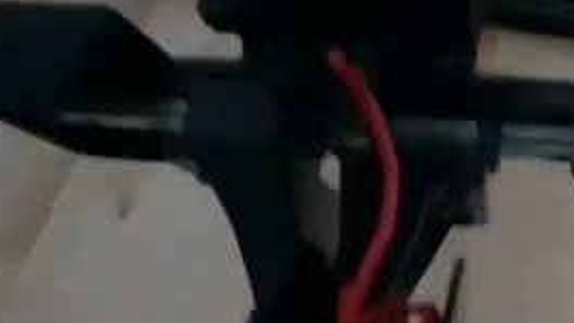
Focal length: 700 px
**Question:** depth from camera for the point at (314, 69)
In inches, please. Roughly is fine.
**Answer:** roughly 6in

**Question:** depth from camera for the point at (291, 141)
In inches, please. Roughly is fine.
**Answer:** roughly 6in

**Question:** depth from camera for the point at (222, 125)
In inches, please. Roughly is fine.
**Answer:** roughly 6in

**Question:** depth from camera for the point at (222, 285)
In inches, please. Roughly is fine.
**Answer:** roughly 14in

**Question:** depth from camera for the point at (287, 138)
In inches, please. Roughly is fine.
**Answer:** roughly 6in

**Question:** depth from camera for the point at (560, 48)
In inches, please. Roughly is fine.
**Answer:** roughly 21in

